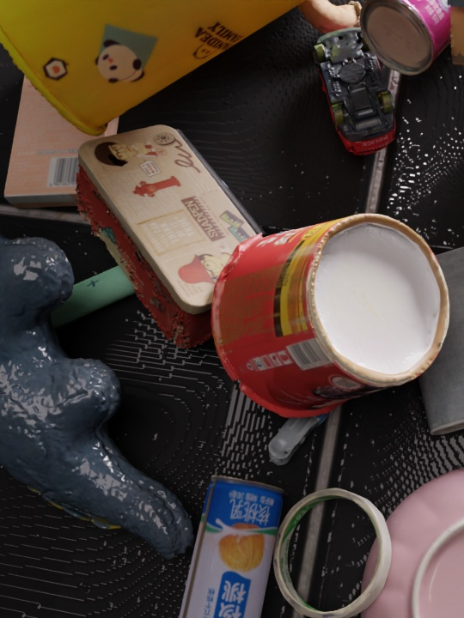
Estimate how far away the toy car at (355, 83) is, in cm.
65.1
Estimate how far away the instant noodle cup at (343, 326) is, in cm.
52.6
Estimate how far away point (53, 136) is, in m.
0.672
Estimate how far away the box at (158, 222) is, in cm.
60.6
